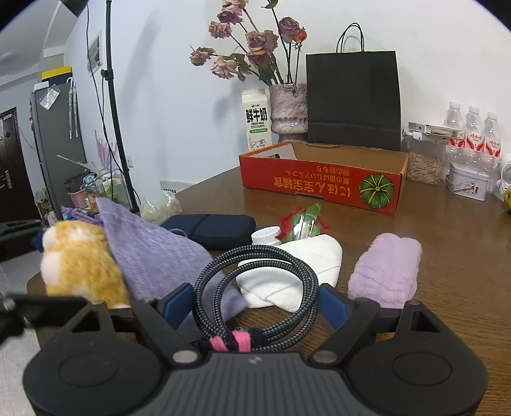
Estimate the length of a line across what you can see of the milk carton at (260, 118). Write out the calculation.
Physical size: about 7.0 cm
Edges: (245, 121), (270, 117)
Size in pixels = sqrt((270 - 245)^2 + (121 - 117)^2) = 25 px
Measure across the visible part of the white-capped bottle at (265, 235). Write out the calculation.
Physical size: about 3.4 cm
Edges: (251, 237), (278, 235)
Size in pixels = sqrt((278 - 251)^2 + (237 - 235)^2) = 27 px
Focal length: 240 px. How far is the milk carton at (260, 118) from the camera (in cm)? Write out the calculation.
Depth = focal length * physical size / size in pixels = 240 * 7.0 / 25 = 67.2 cm
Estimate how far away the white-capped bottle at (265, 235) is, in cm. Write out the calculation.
Depth = focal length * physical size / size in pixels = 240 * 3.4 / 27 = 30.2 cm
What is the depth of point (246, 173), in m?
0.496
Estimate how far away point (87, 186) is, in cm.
152.0
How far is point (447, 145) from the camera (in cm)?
42.5
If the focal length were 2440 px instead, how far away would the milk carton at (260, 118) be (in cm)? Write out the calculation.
Depth = focal length * physical size / size in pixels = 2440 * 7.0 / 25 = 683.2 cm
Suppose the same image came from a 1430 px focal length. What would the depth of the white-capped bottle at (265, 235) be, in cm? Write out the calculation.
Depth = focal length * physical size / size in pixels = 1430 * 3.4 / 27 = 180.1 cm
